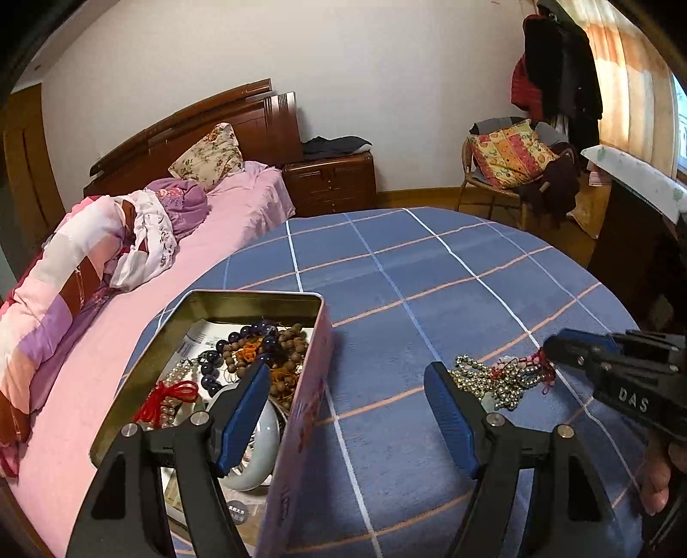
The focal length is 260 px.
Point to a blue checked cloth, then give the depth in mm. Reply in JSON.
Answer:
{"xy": [429, 300], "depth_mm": 251}

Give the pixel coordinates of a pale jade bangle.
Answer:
(257, 450)

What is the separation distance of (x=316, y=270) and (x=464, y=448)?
261 millimetres

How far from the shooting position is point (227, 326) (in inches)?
9.91

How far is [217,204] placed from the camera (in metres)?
1.106

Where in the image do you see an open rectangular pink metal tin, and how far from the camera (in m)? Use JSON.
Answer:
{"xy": [300, 412], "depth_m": 0.144}

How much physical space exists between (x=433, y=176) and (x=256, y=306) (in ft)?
6.615

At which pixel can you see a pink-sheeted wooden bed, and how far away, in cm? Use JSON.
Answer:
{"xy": [241, 210], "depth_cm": 98.0}

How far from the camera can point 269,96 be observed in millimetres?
1260

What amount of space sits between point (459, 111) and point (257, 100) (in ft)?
4.716

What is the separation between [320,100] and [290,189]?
0.714 meters

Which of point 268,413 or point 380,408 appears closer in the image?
point 268,413

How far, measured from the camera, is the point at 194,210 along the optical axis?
3.008 ft

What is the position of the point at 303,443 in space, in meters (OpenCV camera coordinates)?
(-0.027, 0.093, 0.147)

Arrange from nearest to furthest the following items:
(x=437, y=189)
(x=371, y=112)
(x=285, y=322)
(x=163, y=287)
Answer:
(x=285, y=322) < (x=163, y=287) < (x=371, y=112) < (x=437, y=189)

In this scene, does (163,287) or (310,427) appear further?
(163,287)

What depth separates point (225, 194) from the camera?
3.966ft

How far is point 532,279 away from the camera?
248 mm

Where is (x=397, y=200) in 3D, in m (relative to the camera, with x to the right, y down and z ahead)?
(0.393, -0.737, 1.921)

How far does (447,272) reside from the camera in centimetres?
27.8

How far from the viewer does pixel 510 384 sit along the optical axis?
17.0 centimetres
